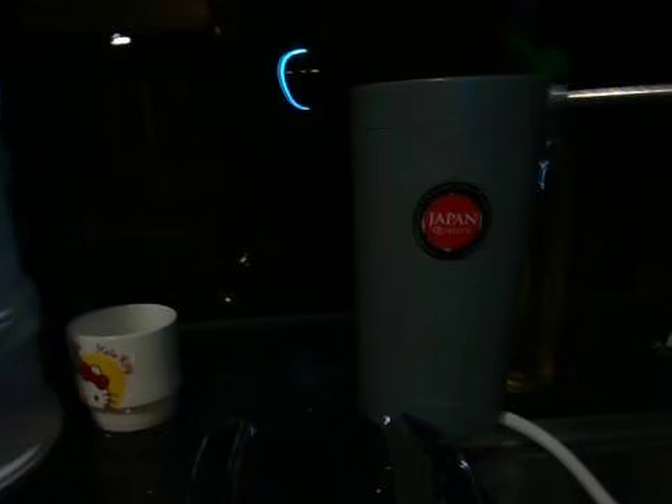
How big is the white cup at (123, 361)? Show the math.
True size: about 10.7 cm
Edges: (120, 306), (129, 431)
Size in the image = sqrt((129 - 120)^2 + (431 - 306)^2) = 125 px
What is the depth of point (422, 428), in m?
0.097
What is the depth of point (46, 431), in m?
0.410
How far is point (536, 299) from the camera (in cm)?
44.8
